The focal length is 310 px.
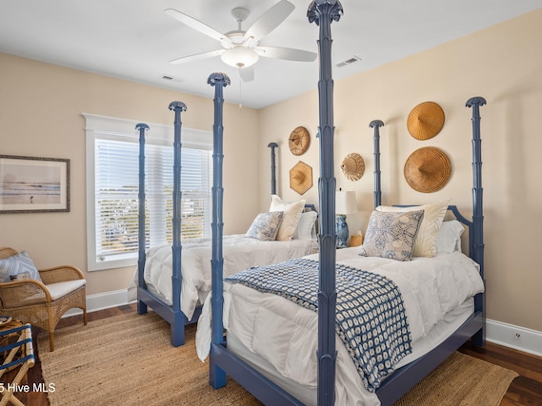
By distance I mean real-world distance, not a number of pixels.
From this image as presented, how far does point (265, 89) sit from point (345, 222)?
2107 mm

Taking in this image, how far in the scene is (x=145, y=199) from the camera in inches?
148

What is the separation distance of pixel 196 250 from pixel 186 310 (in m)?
0.55

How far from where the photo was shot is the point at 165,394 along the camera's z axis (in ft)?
6.75

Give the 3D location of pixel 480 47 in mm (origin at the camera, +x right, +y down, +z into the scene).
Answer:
(1867, -1391, 2759)

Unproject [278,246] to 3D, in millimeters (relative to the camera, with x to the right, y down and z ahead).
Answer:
(86, 483, 3439)

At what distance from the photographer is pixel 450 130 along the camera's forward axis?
2956 millimetres

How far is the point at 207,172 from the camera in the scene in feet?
15.2

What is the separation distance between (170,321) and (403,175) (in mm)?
2734

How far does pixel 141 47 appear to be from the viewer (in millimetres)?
3040

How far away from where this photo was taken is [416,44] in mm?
2996

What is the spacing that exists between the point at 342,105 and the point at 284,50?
167cm

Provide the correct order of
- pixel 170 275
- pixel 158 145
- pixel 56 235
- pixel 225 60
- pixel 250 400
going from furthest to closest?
1. pixel 158 145
2. pixel 56 235
3. pixel 170 275
4. pixel 225 60
5. pixel 250 400

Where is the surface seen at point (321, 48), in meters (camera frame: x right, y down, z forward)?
(0.22, -0.67, 1.34)

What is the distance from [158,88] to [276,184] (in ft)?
6.97

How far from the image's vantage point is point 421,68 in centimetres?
316

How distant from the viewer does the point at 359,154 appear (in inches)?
146

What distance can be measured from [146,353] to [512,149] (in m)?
3.50

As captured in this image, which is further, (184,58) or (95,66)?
(95,66)

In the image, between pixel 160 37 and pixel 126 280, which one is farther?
pixel 126 280

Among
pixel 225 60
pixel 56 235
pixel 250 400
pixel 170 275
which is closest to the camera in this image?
pixel 250 400

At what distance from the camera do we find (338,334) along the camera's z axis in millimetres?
1431

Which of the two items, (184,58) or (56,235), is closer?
(184,58)
